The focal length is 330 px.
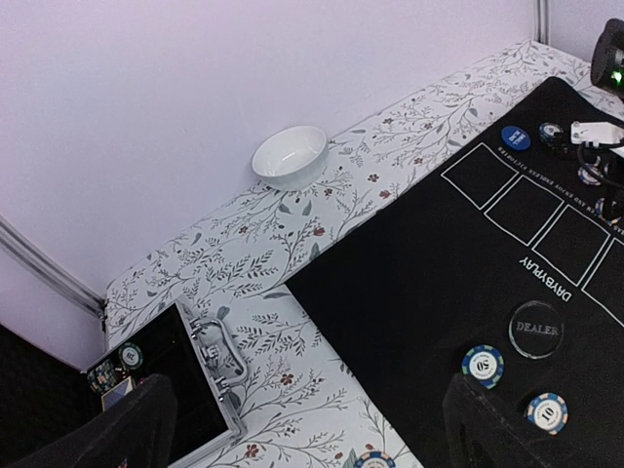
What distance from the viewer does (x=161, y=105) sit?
1.378 ft

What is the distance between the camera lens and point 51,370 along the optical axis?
1.083 ft

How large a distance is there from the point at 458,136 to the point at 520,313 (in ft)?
0.99

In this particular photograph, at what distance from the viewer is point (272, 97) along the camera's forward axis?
486 mm

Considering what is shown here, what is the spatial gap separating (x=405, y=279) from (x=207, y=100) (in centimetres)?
36.4

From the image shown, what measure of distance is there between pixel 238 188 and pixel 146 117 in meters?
0.20

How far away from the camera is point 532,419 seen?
0.695 feet

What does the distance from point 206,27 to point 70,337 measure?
21.03 inches

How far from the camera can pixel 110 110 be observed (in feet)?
1.28

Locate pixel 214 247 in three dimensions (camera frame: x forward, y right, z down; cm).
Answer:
(50.7, -14.7, 2.8)

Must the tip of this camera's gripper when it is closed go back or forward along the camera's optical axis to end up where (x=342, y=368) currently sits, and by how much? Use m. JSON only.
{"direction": "forward", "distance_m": 0.233}

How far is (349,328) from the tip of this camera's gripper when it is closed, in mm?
261

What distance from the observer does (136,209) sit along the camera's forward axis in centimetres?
49.7

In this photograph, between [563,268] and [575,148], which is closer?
[575,148]

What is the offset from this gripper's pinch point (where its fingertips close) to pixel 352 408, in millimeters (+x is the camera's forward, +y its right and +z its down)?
(203, 43, 126)

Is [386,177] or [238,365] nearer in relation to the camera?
[238,365]

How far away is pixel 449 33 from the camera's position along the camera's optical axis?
0.53 metres

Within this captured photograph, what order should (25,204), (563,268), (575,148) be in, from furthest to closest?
(25,204) → (563,268) → (575,148)

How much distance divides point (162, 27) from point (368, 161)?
0.36 meters

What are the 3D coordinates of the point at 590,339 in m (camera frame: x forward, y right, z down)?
(0.239, 0.284, 0.112)

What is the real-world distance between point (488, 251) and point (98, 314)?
0.66 m

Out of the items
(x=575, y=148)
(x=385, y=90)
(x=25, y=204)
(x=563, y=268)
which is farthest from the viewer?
(x=385, y=90)

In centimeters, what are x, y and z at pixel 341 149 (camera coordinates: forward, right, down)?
(55.1, 5.6, -13.5)

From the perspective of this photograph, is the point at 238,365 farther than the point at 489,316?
Yes

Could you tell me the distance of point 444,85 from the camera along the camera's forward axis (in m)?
0.58

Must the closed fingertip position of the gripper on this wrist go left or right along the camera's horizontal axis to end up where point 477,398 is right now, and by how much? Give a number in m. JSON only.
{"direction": "right", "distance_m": 0.046}

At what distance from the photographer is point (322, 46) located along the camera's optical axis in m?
0.46
